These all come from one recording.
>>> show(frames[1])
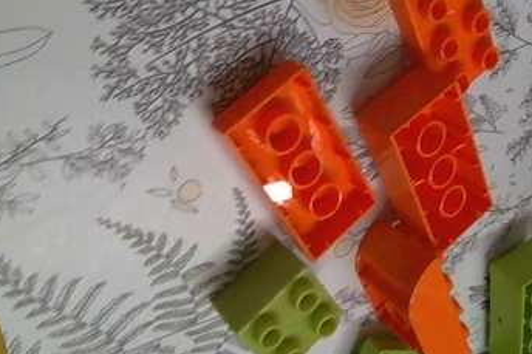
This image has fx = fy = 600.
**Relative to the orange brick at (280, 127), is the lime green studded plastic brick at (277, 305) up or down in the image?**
down

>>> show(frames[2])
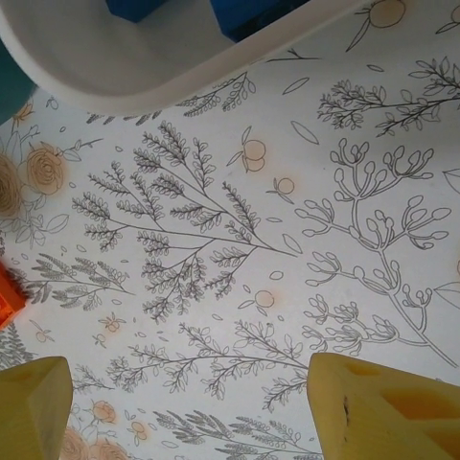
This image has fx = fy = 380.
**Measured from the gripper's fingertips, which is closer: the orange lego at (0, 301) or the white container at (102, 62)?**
the white container

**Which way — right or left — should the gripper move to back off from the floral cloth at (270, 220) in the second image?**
left

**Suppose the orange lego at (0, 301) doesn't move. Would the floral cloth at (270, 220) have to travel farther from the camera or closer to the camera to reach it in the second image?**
farther

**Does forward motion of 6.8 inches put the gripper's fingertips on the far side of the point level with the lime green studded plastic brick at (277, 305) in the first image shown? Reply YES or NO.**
YES

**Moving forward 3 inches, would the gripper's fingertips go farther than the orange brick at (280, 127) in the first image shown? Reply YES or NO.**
NO

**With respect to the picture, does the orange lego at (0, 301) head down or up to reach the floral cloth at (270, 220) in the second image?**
up

